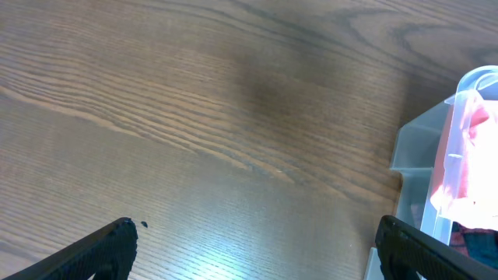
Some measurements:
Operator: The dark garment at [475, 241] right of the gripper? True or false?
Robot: true
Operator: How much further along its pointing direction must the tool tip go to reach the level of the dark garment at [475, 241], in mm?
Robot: 109 millimetres
